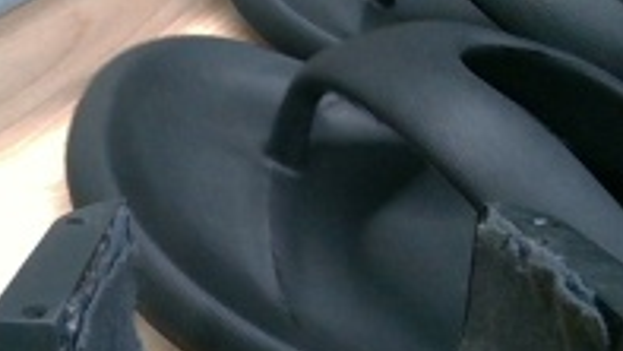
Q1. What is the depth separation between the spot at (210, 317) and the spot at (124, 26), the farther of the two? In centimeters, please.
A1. 7.1 cm

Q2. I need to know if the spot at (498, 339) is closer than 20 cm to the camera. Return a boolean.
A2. true

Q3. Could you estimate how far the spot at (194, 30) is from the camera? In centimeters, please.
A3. 24.1 cm

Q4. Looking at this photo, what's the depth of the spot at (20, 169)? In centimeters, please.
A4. 19.0 cm

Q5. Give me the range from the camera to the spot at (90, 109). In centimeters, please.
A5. 19.1 cm

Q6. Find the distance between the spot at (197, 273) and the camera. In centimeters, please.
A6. 16.6 cm

